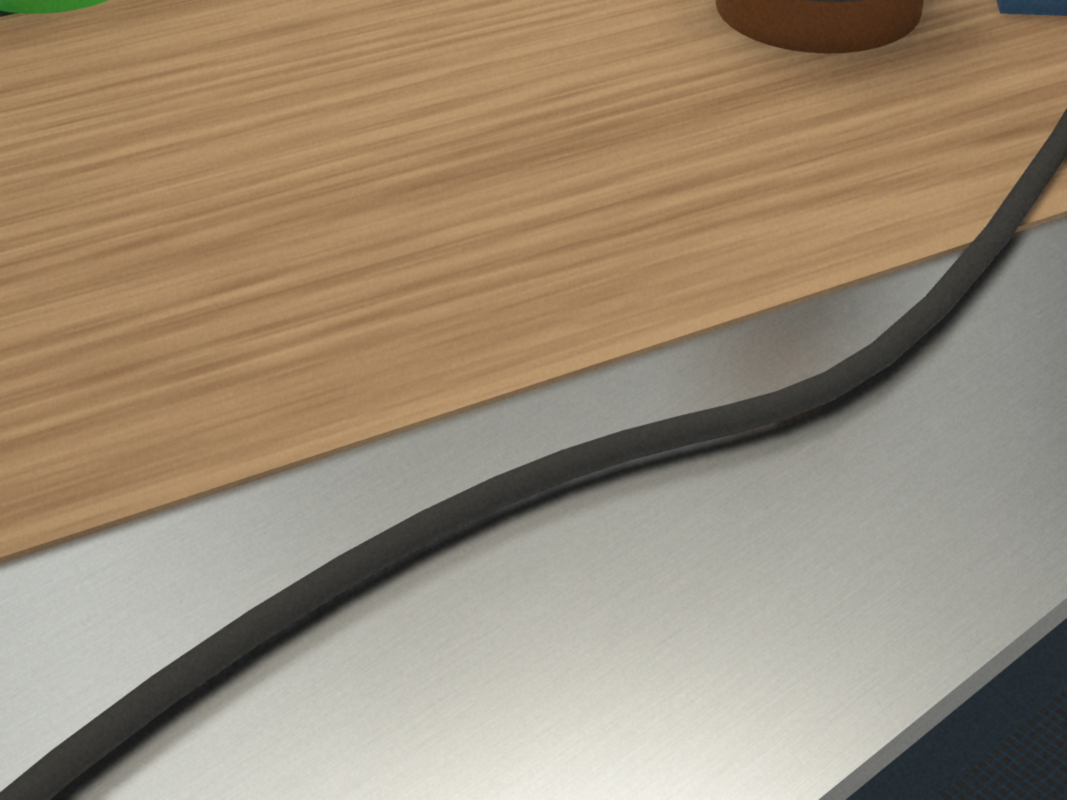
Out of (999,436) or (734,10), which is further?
(734,10)

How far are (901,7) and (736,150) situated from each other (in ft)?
0.245

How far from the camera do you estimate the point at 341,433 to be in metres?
0.330

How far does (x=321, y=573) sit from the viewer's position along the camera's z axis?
292mm

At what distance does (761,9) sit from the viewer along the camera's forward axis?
1.467 ft

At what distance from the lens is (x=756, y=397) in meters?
0.328

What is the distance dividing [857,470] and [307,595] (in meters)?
0.109

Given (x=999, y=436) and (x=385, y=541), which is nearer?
(x=385, y=541)

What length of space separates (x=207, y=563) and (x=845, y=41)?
236 mm

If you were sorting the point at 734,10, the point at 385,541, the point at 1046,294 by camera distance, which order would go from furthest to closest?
the point at 734,10, the point at 1046,294, the point at 385,541

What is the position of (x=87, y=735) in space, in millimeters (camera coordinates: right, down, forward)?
(-71, 53, 265)

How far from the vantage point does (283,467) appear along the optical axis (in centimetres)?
32.3

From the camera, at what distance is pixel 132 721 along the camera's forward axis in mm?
269

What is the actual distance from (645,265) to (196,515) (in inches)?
4.65

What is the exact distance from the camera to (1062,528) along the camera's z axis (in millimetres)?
309

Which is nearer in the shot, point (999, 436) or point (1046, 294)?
point (999, 436)

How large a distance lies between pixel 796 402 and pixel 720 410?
1.6 centimetres

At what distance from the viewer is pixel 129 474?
1.055ft

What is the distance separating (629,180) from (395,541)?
13.7 cm

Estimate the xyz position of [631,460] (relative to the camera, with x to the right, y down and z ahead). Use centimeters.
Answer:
(1.9, 1.2, 32.5)

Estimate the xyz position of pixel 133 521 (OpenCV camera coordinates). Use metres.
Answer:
(-0.075, 0.023, 0.313)

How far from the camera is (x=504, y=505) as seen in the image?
310mm

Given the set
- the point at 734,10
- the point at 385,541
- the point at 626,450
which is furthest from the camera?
the point at 734,10
